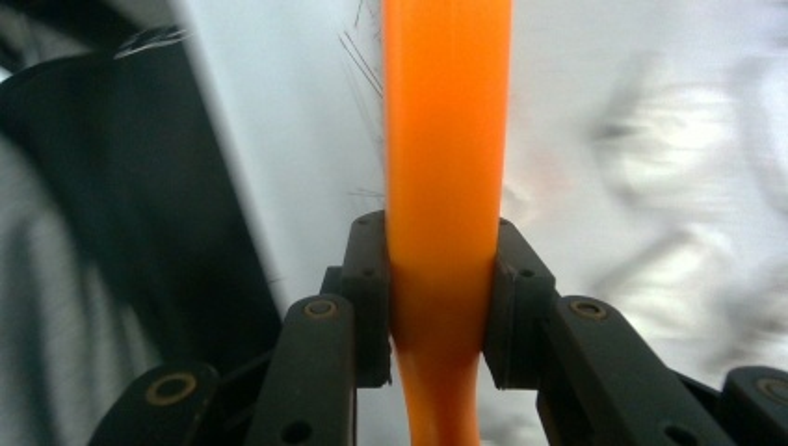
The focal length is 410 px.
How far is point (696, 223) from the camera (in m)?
0.127
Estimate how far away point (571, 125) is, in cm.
13.4
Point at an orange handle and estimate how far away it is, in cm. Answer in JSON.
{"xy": [445, 34], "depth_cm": 6.9}
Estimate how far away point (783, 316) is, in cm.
12.2
